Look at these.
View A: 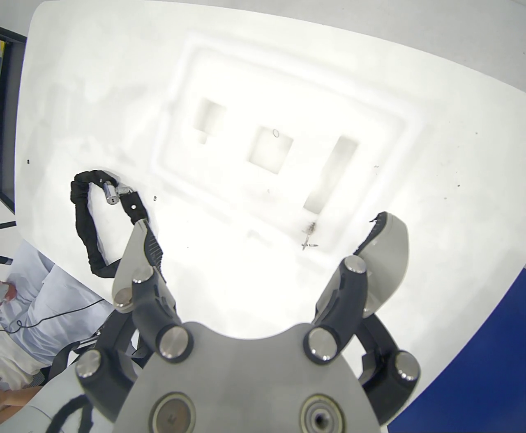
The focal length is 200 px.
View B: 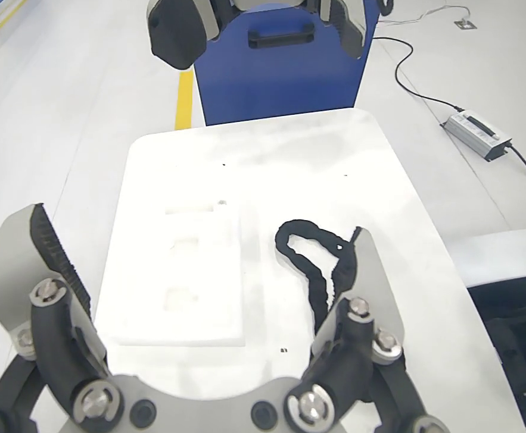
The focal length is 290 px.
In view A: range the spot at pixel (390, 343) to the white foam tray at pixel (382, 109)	24 cm.
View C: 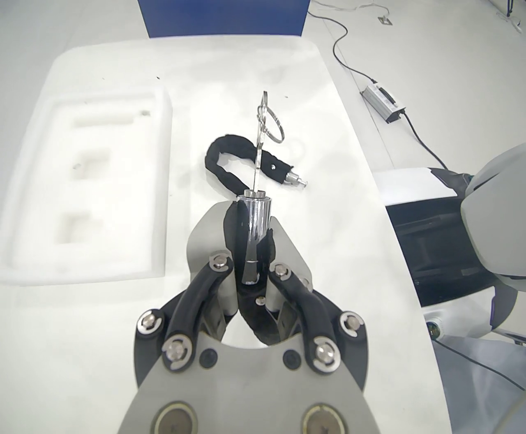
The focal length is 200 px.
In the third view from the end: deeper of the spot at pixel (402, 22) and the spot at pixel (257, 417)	The spot at pixel (402, 22).
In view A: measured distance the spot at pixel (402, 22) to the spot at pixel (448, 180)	20 cm.
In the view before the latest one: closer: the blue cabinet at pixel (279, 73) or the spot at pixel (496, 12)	The blue cabinet at pixel (279, 73).
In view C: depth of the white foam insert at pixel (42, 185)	26 cm.
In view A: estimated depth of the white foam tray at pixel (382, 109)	22 cm.
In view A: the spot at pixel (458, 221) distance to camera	23 cm.
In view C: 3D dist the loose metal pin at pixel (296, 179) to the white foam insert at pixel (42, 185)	37 cm.
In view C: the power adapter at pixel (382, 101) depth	120 cm.
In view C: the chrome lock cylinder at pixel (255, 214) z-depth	11 cm.
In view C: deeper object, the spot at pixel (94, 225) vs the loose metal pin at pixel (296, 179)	The loose metal pin at pixel (296, 179).
